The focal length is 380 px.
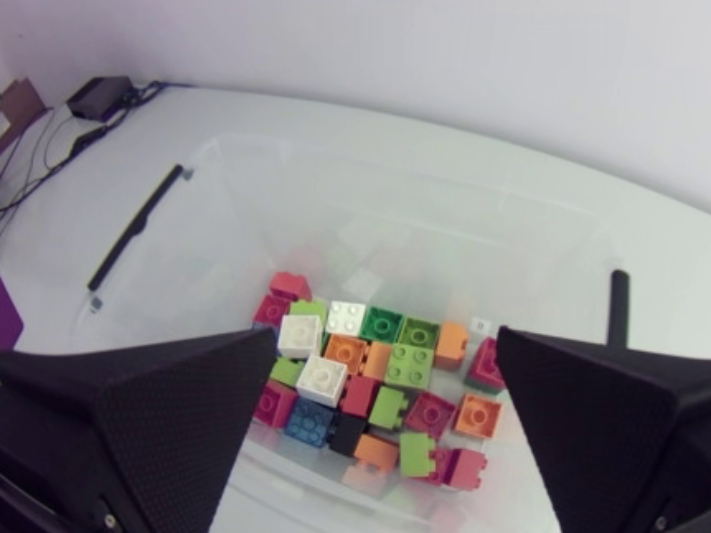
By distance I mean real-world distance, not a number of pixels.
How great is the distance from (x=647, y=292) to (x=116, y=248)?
18.68 inches

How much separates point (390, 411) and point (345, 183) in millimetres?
171

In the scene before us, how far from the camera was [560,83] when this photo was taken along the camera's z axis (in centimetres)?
35.8

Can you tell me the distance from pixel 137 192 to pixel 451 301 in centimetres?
50.4

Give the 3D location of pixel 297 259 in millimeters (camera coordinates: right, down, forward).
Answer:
(-51, -5, 328)

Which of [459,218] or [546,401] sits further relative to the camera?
[459,218]

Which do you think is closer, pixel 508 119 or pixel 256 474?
pixel 256 474

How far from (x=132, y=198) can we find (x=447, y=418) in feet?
1.753

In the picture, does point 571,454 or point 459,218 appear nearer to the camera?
point 571,454

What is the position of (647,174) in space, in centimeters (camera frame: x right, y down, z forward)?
(38.9, -11.9, 38.0)

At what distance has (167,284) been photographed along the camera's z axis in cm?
24.4

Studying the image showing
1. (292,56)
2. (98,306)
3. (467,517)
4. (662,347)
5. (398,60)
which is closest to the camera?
(98,306)

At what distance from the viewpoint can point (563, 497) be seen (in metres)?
0.063

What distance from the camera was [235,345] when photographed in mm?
82

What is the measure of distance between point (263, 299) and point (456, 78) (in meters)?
0.357

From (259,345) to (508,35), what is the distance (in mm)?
425

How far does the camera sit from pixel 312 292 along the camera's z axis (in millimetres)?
363

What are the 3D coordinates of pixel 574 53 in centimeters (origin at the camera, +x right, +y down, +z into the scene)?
(24.2, -23.7, 31.8)

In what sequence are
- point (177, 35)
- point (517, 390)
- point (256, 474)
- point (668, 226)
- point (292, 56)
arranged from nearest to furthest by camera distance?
point (517, 390)
point (256, 474)
point (668, 226)
point (292, 56)
point (177, 35)

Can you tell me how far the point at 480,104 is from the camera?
44.3 cm

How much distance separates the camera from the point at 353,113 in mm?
533

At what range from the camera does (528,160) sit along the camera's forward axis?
43.1cm

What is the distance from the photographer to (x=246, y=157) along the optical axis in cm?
25.2
